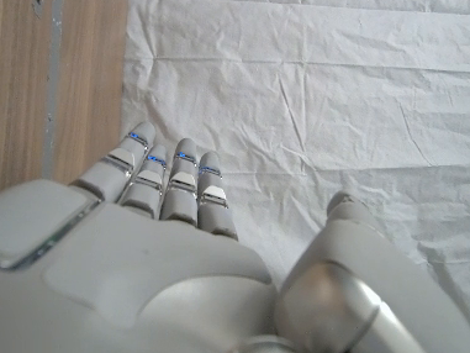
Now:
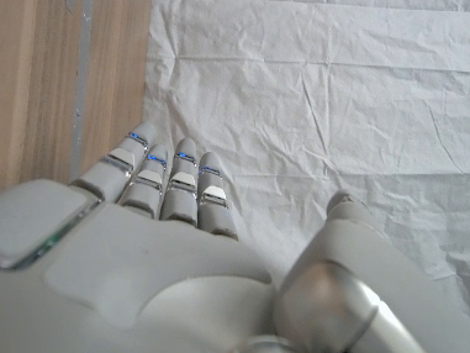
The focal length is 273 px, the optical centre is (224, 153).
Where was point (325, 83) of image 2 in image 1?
[301, 82]
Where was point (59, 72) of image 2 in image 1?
[29, 77]
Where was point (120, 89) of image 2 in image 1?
[96, 91]
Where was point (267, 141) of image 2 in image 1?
[245, 139]
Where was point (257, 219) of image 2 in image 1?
[237, 215]
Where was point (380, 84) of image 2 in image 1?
[353, 82]
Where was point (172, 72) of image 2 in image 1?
[150, 72]
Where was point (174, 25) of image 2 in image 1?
[151, 25]
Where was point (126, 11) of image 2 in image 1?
[100, 13]
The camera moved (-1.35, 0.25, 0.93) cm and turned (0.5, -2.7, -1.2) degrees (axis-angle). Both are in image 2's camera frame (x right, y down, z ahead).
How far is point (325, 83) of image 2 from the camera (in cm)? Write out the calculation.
In image 1: (301, 82)
Lens distortion: small, but non-square pixels can throw off triangulation
Depth: about 53.4 cm
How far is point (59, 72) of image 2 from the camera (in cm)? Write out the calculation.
In image 1: (29, 77)
Lens distortion: small, but non-square pixels can throw off triangulation
Depth: about 20.9 cm
